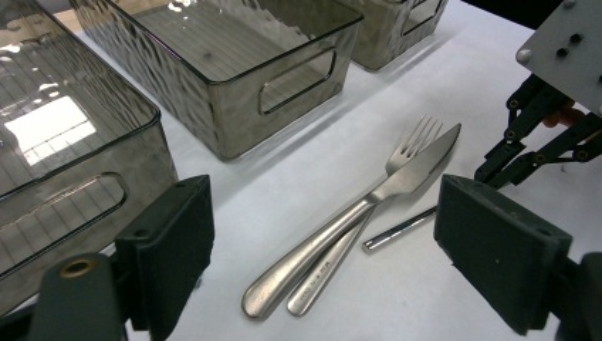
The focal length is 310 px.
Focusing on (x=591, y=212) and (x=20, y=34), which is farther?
(x=20, y=34)

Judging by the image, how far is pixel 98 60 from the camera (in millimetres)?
187

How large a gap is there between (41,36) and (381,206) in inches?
13.27

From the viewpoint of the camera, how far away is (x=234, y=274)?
191 millimetres

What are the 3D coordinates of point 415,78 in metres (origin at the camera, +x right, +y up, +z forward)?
(0.128, 0.101, 0.339)

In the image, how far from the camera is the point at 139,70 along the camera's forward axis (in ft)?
0.87

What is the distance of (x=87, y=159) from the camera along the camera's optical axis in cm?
14.1

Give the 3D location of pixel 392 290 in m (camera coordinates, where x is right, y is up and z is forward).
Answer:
(0.059, -0.076, 0.194)

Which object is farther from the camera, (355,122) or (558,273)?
(355,122)

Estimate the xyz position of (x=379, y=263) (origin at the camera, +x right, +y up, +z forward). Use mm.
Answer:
(53, -62, 204)

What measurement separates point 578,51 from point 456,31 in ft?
1.04

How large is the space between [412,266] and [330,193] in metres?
0.08

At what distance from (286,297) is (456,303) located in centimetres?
10.8

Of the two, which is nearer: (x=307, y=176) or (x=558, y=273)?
(x=558, y=273)

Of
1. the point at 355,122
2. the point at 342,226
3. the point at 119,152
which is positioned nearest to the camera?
the point at 119,152

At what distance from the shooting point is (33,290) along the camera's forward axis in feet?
0.55

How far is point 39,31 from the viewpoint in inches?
10.83

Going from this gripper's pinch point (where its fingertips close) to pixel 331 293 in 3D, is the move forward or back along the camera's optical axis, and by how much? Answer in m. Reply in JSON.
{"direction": "forward", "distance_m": 0.077}

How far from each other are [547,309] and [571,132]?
191mm

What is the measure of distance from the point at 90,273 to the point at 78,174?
0.11 meters

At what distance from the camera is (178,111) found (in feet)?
0.82

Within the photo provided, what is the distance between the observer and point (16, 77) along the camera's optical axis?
0.902ft

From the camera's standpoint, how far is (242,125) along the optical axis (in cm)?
22.3

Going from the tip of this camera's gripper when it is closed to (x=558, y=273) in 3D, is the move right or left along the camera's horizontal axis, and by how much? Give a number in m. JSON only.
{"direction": "right", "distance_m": 0.042}

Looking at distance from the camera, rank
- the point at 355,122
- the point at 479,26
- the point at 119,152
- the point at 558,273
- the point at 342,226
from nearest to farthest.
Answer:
1. the point at 558,273
2. the point at 119,152
3. the point at 342,226
4. the point at 355,122
5. the point at 479,26

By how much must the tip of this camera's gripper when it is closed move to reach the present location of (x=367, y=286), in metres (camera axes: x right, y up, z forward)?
(0.032, -0.067, 0.082)

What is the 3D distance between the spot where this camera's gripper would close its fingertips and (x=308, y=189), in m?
0.12
